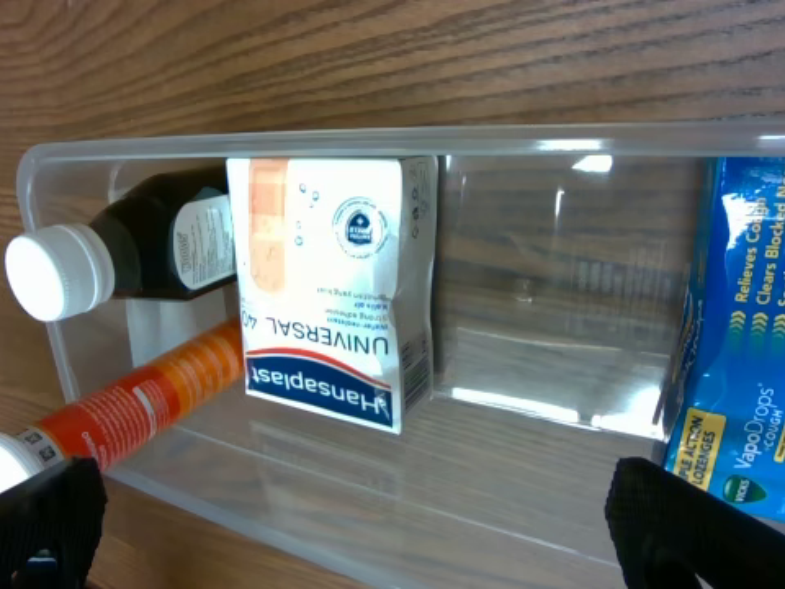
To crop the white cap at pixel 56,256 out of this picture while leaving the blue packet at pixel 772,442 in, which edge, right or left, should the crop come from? Left
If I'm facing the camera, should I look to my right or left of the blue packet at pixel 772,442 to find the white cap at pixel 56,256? Right
